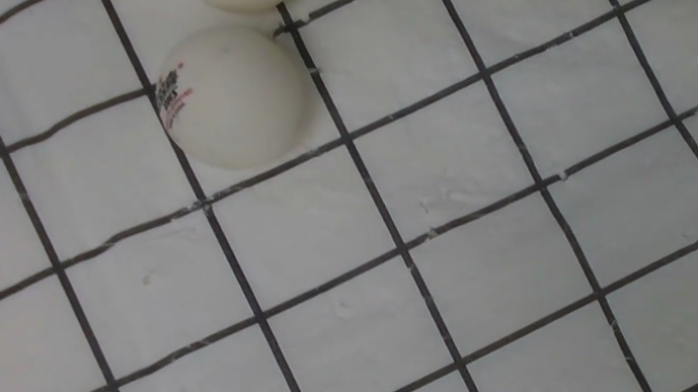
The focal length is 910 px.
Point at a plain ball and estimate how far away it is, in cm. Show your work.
Location: (231, 84)
Endpoints: (161, 74), (302, 119)
Size in pixels = √((302 − 161)² + (119 − 74)²) = 148 px
Real size ≈ 3.9 cm
Depth = focal length × real size ÷ size in pixels = 910 × 3.9 ÷ 148 = 24.0 cm
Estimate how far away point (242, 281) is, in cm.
27.3
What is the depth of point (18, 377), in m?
0.266
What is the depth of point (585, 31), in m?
0.287
